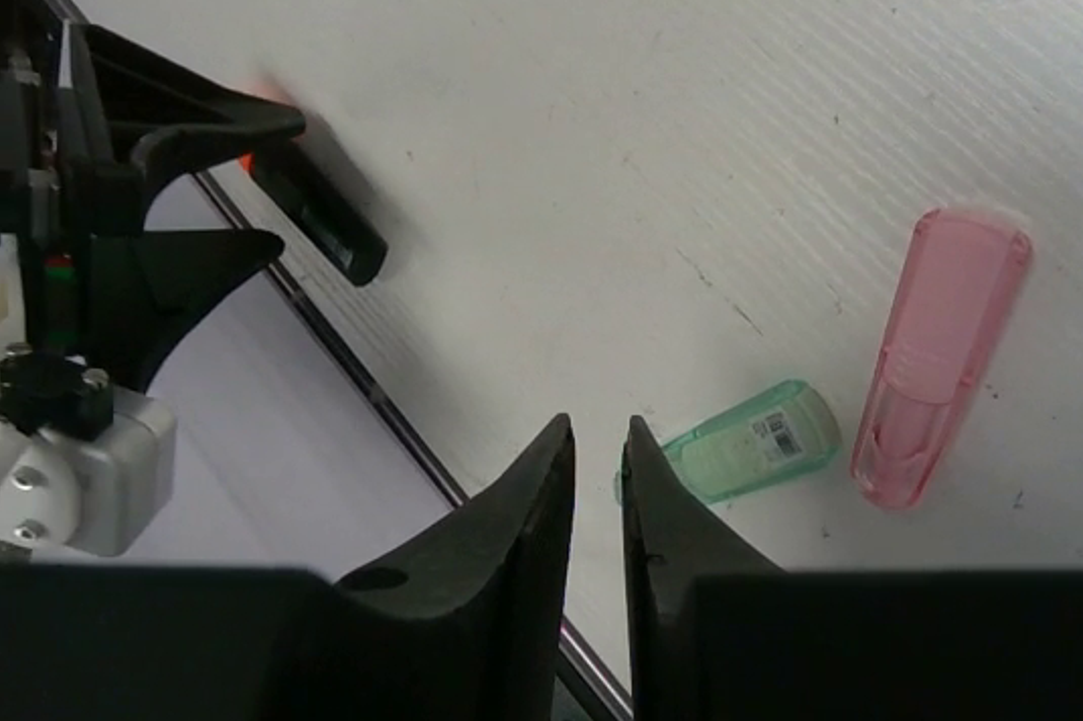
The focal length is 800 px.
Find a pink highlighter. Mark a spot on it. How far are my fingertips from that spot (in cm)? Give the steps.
Where the fingertips would meet: at (598, 432), depth ≈ 14.9 cm
Pink highlighter: at (966, 260), depth ≈ 19.2 cm
Forward = object depth - fingertip depth = 19.2 - 14.9 = 4.3 cm
Right of the fingertips ≈ 8.8 cm
Down from the fingertips ≈ -3.7 cm
Straight-line distance = √(forward² + right² + down²) = √(4.3² + 8.8² + (-3.7)²) = 10.5 cm
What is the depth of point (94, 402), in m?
0.20
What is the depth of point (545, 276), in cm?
28.4
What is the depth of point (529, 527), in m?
0.09
